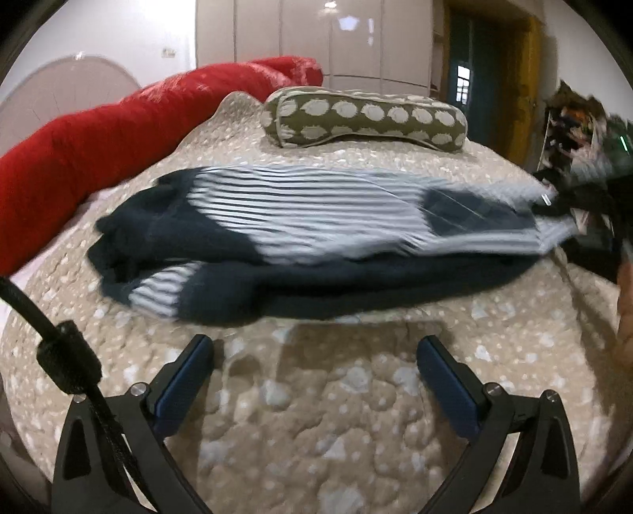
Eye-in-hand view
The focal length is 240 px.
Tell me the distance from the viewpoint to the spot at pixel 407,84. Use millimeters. 1520 millimeters
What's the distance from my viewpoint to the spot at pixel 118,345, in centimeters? 10.4 centimeters
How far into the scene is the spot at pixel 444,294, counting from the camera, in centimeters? 12.9 centimeters
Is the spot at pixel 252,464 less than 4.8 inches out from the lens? Yes
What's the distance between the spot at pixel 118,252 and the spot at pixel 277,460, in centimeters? 14.2 centimeters
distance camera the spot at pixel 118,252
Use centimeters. 11.3 centimeters
